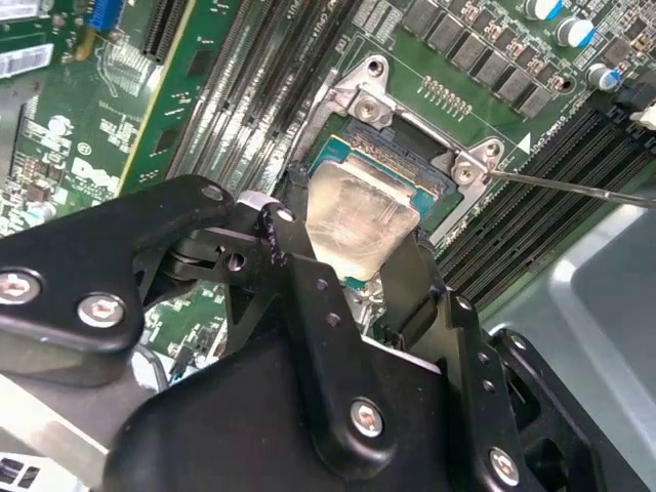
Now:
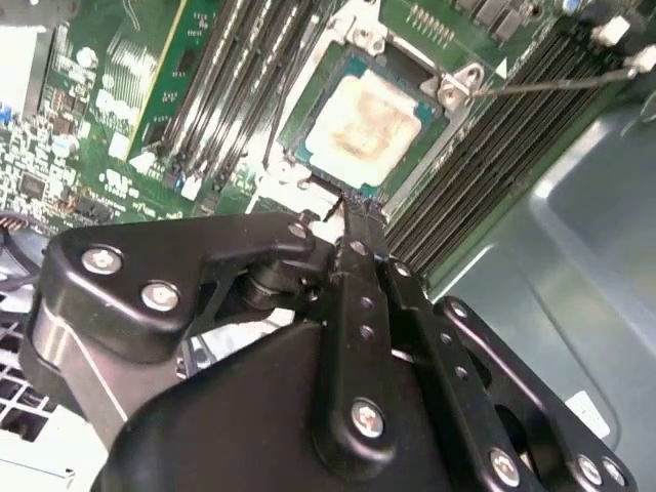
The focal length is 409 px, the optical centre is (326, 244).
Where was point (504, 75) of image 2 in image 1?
[528, 150]
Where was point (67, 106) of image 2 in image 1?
[40, 172]
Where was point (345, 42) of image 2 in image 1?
[348, 115]
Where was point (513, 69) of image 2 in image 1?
[537, 144]
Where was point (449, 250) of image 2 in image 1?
hidden
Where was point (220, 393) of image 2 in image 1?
on the gripper
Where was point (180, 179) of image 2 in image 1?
hidden
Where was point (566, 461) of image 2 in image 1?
on the gripper
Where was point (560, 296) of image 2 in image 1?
hidden
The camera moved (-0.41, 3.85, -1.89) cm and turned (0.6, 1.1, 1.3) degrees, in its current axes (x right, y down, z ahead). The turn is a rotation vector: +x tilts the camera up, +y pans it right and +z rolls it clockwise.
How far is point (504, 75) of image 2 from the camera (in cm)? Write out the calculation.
Same point in image 1: (528, 150)
Lens distortion: small
Corrected for the turn = (528, 150) rotated by (-0.6, -1.1, -1.3) degrees = (516, 151)
Shift in y = 151 − 75 = 76 px
Pixels from centre = 151 − 244 = -93 px
Depth = (focal length × move down − pixels from centre × move ahead) / shift = (409 × 3.85 − (-93) × (-1.89)) / 76 = (1574.65 − 175.77) / 76 = 1398.88 / 76 = 18.4 cm
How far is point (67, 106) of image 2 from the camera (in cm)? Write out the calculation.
Same point in image 1: (40, 172)
Lens distortion: small
Corrected for the turn = (40, 172) rotated by (-0.6, -1.1, -1.3) degrees = (27, 182)
Shift in y = 182 − 106 = 76 px
Pixels from centre = 182 − 244 = -62 px
Depth = (focal length × move down − pixels from centre × move ahead) / shift = (409 × 3.85 − (-62) × (-1.89)) / 76 = (1574.65 − 117.18) / 76 = 1457.47 / 76 = 19.2 cm
